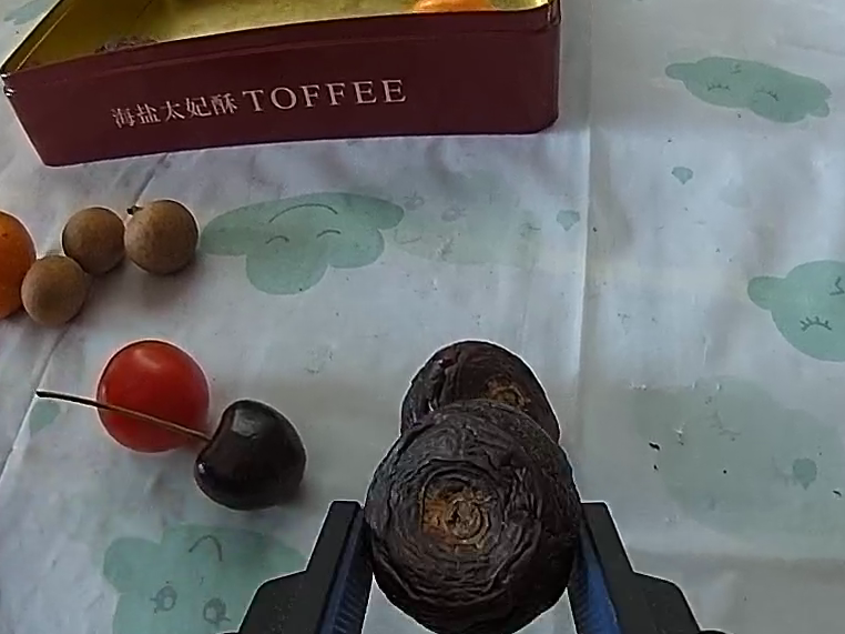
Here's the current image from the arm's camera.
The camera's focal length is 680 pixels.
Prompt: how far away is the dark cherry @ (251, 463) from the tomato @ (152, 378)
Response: approx. 3.6 cm

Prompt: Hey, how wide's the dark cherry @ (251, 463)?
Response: approx. 2.4 cm

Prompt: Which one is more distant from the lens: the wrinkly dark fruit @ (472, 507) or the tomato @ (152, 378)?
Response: the tomato

